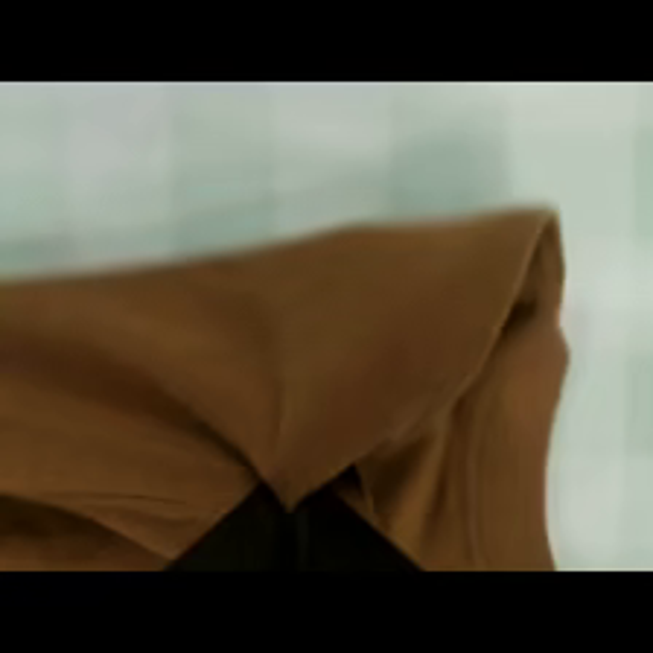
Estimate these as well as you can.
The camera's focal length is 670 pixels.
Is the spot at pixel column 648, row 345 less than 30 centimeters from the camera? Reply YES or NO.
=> YES
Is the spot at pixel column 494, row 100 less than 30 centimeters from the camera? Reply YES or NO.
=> YES
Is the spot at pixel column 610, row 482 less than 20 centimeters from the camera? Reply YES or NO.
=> NO
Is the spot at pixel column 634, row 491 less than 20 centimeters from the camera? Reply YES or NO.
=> NO
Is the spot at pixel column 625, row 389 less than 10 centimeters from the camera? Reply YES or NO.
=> NO
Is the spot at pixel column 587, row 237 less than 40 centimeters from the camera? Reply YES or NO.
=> YES
